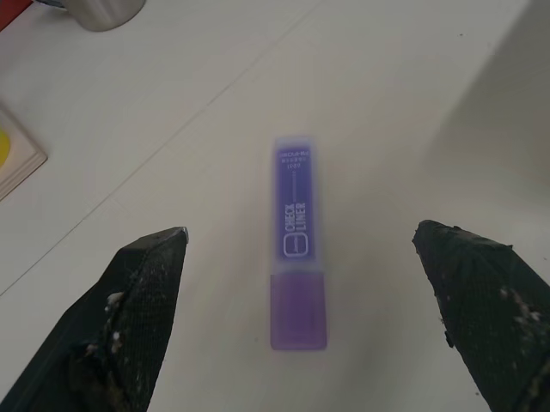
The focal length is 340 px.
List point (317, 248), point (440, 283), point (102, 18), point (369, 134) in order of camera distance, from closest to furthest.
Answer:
point (440, 283) < point (317, 248) < point (369, 134) < point (102, 18)

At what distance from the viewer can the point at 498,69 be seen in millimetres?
201

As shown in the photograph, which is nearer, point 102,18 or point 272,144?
point 272,144

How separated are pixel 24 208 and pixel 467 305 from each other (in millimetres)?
287

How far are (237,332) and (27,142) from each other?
0.23 meters

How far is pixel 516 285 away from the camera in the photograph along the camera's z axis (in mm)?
65

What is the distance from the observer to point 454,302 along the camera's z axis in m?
0.08

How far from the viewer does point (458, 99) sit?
7.81 inches

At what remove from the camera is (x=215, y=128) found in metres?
0.24

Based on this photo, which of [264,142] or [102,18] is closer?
[264,142]

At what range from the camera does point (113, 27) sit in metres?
0.32

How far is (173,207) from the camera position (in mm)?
218

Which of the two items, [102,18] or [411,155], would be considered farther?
[102,18]

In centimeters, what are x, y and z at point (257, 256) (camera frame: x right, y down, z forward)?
(-0.9, 2.7, 18.7)

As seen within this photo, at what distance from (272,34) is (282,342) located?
226mm

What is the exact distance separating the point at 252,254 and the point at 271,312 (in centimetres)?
3.4

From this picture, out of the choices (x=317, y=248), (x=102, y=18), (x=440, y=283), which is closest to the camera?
(x=440, y=283)

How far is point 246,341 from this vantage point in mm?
167

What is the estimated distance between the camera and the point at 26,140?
267 millimetres

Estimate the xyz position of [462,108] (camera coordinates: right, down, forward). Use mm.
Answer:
(110, -58, 196)

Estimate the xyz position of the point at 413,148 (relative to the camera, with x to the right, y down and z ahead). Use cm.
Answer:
(7.9, -3.4, 19.3)

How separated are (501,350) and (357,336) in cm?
9.5
